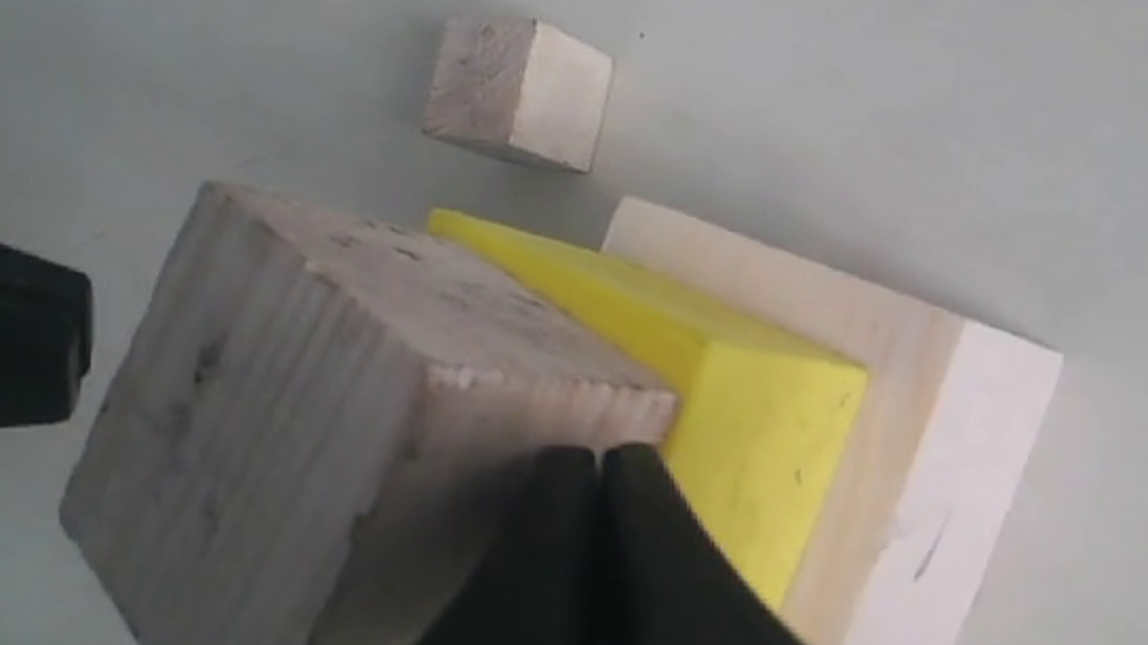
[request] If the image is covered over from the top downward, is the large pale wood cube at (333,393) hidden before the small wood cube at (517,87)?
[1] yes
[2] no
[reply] 2
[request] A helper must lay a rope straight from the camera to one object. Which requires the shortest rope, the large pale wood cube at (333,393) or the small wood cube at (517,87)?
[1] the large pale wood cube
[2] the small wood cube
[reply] 1
